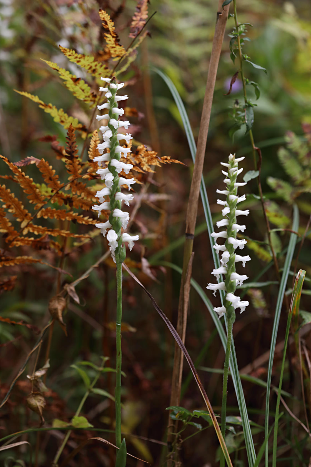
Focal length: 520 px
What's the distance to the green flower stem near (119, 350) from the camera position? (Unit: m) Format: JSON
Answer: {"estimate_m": 0.264}
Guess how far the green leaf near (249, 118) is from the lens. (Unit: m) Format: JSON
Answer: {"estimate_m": 0.309}
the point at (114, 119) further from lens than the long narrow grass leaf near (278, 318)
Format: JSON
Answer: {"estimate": false}
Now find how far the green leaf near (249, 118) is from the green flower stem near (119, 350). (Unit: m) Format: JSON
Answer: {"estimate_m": 0.156}
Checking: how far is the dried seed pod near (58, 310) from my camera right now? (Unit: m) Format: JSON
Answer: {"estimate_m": 0.309}
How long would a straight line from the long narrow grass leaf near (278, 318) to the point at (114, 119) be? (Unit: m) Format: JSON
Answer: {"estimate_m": 0.151}
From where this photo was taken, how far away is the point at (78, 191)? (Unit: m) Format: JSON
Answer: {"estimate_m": 0.316}
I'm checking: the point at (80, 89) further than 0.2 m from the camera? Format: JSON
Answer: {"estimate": true}
